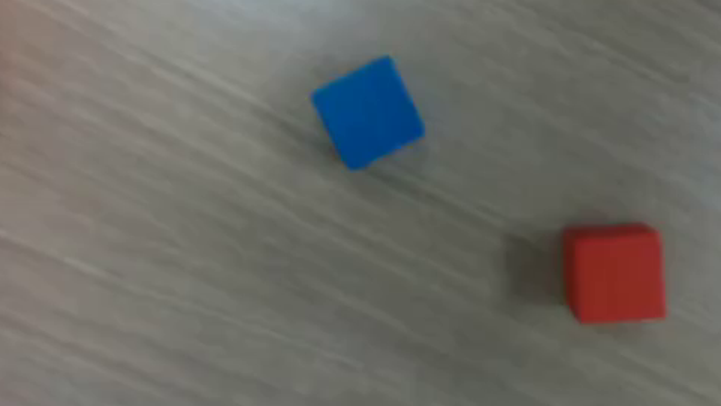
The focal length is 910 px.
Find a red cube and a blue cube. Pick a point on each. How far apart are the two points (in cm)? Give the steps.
Red cube: at (613, 262), depth: about 26.7 cm
Blue cube: at (365, 109), depth: about 26.1 cm
Gap across the image: about 8.4 cm
Depth gap = 26.7 - 26.1 = 0.6 cm
Straight-line distance = sqrt(gap across the image^2 + depth gap^2) = sqrt(8.4^2 + 0.6^2) = 8.4 cm
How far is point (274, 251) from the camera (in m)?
0.294
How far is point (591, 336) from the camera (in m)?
0.298
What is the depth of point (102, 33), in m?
0.284
